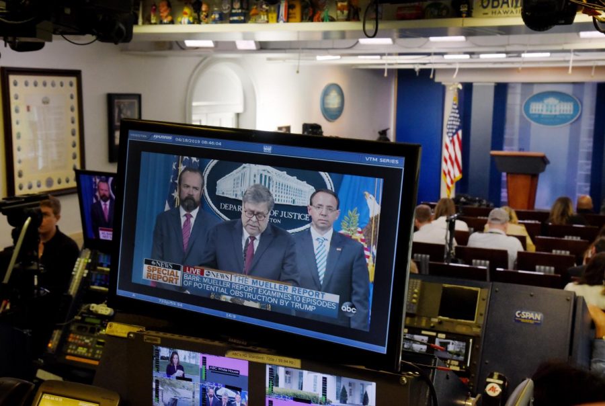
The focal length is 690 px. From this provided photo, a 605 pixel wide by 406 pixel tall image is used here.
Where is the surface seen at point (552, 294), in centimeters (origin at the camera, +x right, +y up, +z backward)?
(94, -35, -261)

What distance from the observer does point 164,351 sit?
1517 mm

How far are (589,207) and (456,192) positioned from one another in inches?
203

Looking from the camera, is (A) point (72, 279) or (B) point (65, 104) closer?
(A) point (72, 279)

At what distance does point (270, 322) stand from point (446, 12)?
429 cm

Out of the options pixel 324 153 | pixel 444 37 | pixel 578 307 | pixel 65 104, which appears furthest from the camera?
pixel 65 104

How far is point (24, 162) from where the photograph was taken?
6371 millimetres

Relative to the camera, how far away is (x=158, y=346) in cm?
152

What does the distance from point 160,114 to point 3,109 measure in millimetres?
2423

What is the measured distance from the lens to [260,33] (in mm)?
5801

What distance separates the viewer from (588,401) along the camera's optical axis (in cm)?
129

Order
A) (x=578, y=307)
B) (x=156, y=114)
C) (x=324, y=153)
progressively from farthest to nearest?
(x=156, y=114) → (x=578, y=307) → (x=324, y=153)

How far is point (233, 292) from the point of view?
4.64 ft

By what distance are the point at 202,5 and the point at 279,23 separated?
79 cm

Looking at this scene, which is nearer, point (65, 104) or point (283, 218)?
point (283, 218)

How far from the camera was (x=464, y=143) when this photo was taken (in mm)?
14875

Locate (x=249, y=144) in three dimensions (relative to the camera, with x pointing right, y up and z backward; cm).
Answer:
(-11, 12, -138)

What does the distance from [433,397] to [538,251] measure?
6.03 m

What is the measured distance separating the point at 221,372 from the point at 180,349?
10cm

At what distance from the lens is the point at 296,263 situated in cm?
135

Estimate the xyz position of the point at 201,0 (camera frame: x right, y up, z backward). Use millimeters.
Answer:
(-886, 1774, -6051)

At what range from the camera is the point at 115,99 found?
7414 millimetres
